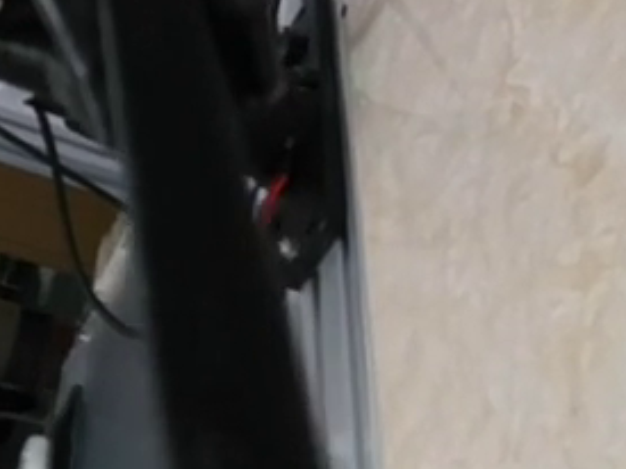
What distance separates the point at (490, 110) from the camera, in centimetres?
Maybe 44.1 cm.
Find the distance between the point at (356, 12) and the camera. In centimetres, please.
Around 62.4 cm.
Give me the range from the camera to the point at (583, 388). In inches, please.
That's 13.1 in.
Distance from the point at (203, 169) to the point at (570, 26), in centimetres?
Estimated: 32.3 cm.
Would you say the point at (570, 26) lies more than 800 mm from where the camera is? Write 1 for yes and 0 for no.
0
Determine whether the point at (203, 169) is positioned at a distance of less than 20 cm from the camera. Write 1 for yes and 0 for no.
1
